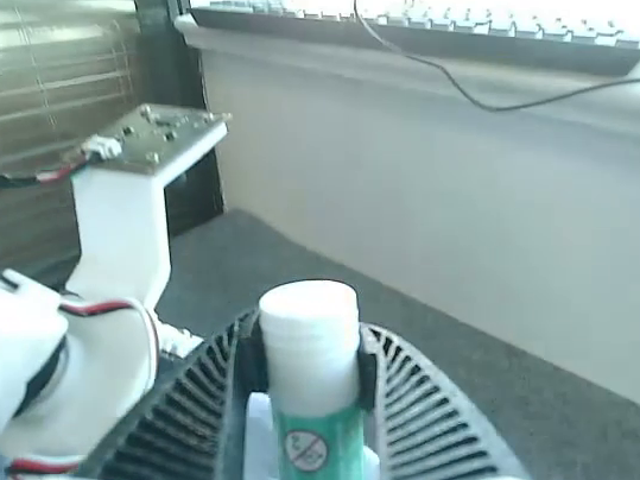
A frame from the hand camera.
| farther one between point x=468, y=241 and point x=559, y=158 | point x=468, y=241 |
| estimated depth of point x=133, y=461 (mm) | 85 |
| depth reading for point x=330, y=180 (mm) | 577 |
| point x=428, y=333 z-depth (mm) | 547 |
